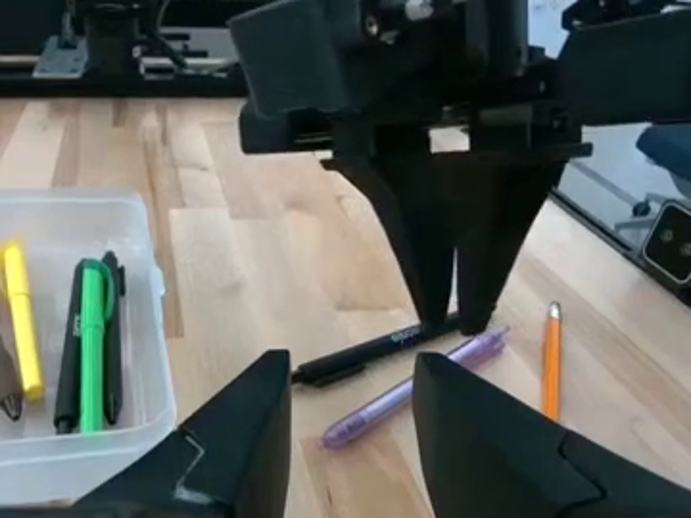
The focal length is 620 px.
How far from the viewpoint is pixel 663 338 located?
388mm

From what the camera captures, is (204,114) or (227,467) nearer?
(227,467)

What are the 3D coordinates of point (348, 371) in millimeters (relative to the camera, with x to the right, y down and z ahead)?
(1, 60, 333)

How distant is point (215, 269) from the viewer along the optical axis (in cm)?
40.5

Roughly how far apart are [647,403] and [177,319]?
260 mm

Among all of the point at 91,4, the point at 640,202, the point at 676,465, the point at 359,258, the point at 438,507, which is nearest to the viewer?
the point at 438,507

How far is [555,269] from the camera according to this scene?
450 millimetres

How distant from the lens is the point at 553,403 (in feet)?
1.041

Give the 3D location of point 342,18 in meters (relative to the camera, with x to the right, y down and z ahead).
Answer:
(-0.001, -0.063, 0.163)

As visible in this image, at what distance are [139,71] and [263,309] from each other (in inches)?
16.47

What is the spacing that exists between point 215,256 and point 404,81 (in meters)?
0.256

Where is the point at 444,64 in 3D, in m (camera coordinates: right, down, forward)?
(0.030, -0.061, 0.197)

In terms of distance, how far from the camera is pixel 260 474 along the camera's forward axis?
0.229ft

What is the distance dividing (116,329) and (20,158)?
0.281 m

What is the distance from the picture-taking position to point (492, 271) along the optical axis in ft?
0.779

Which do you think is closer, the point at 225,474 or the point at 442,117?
the point at 225,474

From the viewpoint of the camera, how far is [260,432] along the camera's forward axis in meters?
0.073

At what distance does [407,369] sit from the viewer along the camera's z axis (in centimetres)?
34.5

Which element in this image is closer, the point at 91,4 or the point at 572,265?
the point at 572,265

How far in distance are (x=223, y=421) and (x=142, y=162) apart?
1.626 ft

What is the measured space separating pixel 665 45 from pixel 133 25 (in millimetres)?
609

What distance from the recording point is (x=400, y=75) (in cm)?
18.9

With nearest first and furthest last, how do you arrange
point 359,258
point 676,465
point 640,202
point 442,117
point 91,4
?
point 442,117, point 676,465, point 359,258, point 91,4, point 640,202
